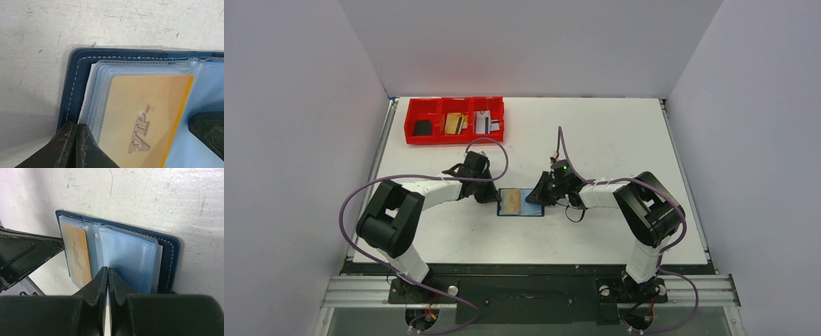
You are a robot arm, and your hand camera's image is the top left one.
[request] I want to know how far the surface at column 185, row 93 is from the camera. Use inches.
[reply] Roughly 6.8 in.
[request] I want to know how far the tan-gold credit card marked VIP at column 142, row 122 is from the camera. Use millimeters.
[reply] Its depth is about 165 mm.
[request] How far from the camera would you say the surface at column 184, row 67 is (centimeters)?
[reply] The camera is 17.0 cm from the surface at column 184, row 67.
